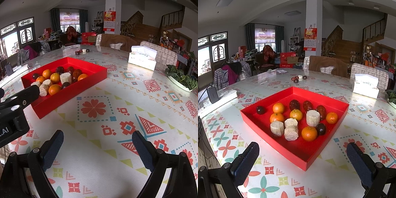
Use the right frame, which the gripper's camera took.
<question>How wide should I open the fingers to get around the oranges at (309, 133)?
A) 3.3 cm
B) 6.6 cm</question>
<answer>A</answer>
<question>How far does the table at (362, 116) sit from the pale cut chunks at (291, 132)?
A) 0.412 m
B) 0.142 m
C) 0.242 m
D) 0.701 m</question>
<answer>C</answer>
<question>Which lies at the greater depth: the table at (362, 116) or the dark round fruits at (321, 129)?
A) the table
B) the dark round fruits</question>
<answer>A</answer>
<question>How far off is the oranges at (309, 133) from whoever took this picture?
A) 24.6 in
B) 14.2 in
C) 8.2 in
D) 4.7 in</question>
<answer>C</answer>
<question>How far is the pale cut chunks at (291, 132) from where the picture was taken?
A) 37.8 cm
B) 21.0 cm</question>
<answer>B</answer>
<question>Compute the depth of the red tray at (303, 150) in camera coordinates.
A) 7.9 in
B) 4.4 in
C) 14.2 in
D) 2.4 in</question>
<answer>A</answer>
